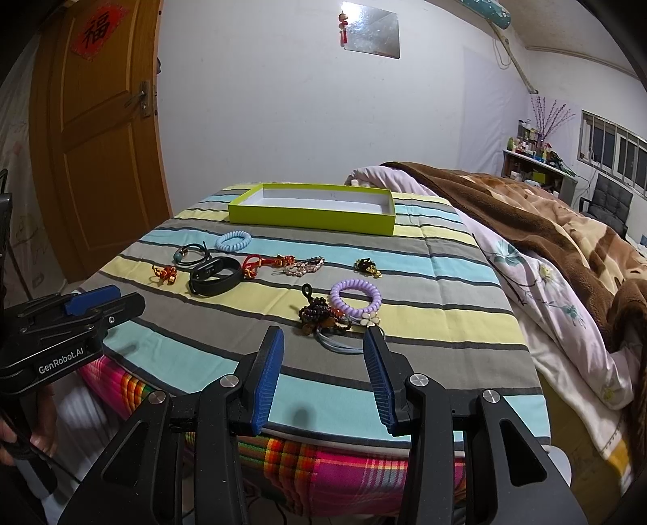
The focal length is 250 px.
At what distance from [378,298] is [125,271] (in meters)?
0.347

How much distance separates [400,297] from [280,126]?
4.392 ft

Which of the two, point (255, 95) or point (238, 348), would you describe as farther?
point (255, 95)

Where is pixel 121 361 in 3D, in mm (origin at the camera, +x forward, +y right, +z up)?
(161, -182, -82)

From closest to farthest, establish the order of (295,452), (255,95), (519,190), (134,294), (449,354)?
(295,452), (134,294), (449,354), (519,190), (255,95)

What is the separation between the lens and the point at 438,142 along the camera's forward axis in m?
1.506

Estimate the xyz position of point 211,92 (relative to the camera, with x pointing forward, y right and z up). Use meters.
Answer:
(1.008, -0.608, 0.988)

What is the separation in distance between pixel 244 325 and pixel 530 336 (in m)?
0.475

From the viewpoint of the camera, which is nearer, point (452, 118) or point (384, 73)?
point (384, 73)

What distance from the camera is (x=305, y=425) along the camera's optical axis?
0.454ft

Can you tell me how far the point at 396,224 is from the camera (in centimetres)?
40.7

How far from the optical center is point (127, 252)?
33.3cm

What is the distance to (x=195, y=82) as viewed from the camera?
3.096 ft

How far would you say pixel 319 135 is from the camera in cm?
131.6

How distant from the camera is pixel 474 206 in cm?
62.9

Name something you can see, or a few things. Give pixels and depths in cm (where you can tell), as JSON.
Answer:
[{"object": "lime green tray", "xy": [311, 220], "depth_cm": 37.7}, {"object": "purple coil band", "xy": [355, 298]}, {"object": "black wristband", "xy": [214, 277]}, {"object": "brown blanket", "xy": [561, 231]}]

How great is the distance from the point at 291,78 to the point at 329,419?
151.7cm

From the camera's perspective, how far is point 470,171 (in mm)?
1710
